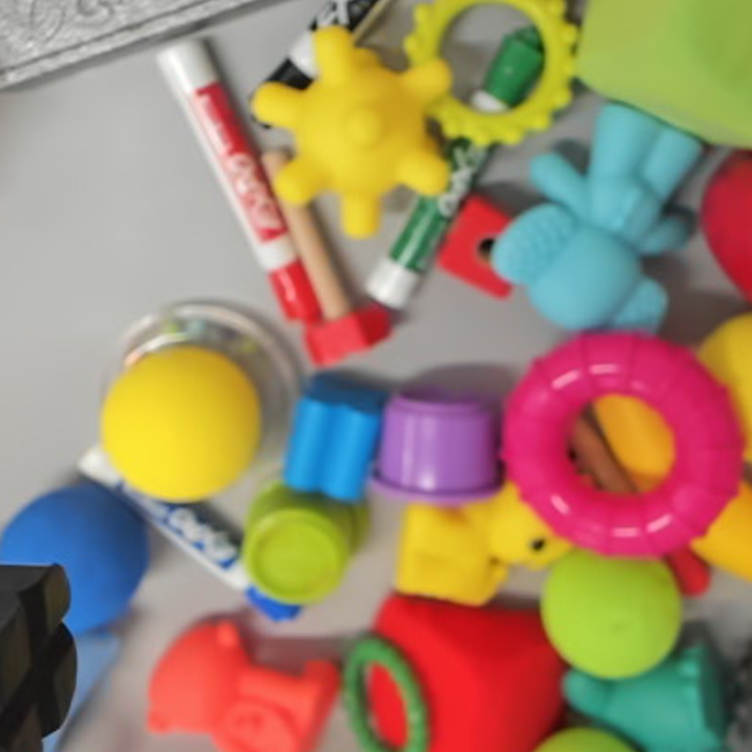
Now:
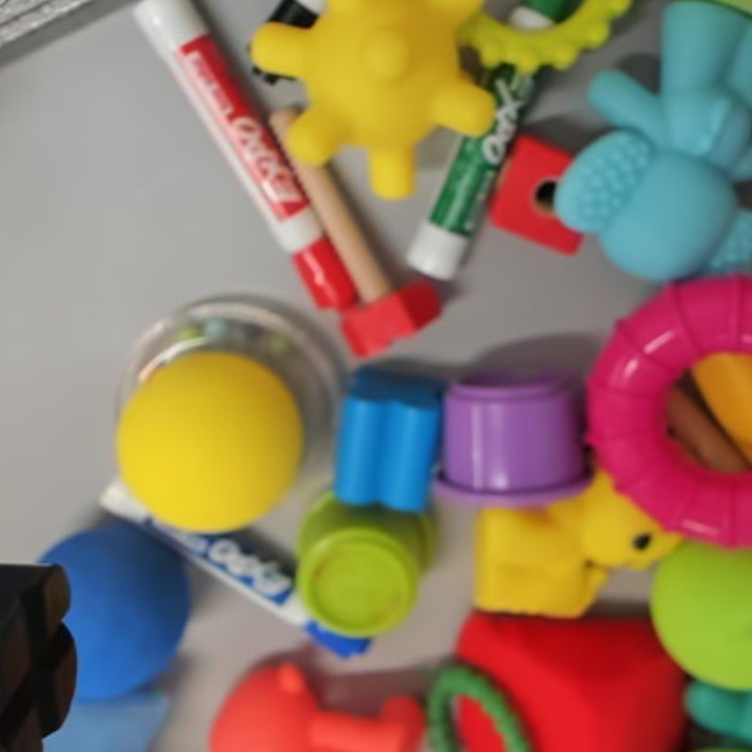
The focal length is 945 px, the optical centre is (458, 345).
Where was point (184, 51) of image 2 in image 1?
[196, 94]
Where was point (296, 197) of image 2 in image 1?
[277, 224]
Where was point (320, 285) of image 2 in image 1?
[290, 300]
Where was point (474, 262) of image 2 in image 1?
[422, 296]
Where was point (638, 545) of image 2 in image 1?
[535, 547]
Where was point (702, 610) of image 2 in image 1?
[582, 607]
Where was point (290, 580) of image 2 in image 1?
[237, 549]
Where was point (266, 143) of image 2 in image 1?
[256, 176]
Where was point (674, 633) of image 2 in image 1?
[558, 625]
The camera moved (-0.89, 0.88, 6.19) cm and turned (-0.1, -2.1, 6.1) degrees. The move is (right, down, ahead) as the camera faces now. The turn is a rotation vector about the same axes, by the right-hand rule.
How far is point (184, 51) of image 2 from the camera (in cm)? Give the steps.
In image 1: (196, 94)
Lens distortion: small
Without the rotation = (196, 94) rotated by (0.1, 2.1, -6.1) degrees = (208, 122)
Parallax in y = 122 - 51 = 71 px
Pixels from centre = 122 - 345 = -223 px
Depth = (focal length · move down - pixels from centre · move ahead) / parallax = (945 · 0.88 - (-223) · 6.19) / 71 = (831.6 - (-1380.37)) / 71 = 2211.97 / 71 = 31.2 cm
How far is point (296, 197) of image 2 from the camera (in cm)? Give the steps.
In image 1: (277, 224)
Lens distortion: small
Without the rotation = (277, 224) rotated by (0.1, 2.1, -6.1) degrees = (301, 241)
Parallax in y = 241 - 197 = 44 px
Pixels from centre = 241 - 345 = -104 px
Depth = (focal length · move down - pixels from centre · move ahead) / parallax = (945 · 0.88 - (-104) · 6.19) / 44 = (831.6 - (-643.76)) / 44 = 1475.36 / 44 = 33.5 cm
